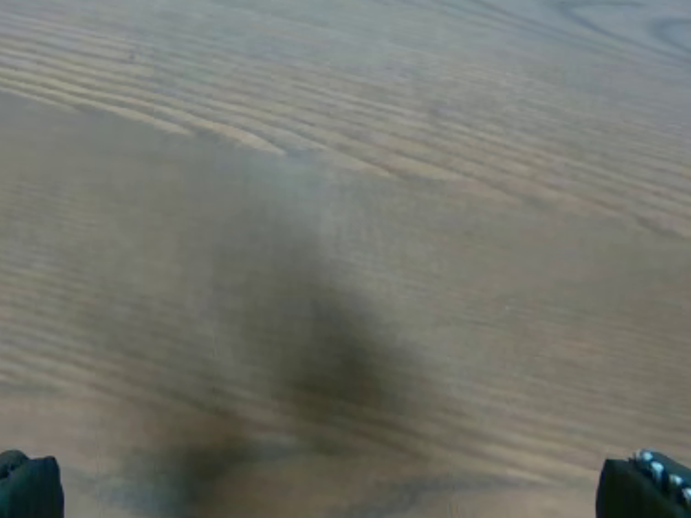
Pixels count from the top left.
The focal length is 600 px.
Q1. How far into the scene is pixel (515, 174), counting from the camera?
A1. approx. 41.4 cm

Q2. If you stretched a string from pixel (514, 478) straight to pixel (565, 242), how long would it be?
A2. approx. 16.2 cm

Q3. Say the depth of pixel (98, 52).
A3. approx. 41.6 cm

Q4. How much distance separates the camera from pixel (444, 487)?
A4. approx. 28.7 cm

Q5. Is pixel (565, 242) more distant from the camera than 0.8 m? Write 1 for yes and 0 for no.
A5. 0

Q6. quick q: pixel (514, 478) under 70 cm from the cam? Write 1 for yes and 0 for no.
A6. 1

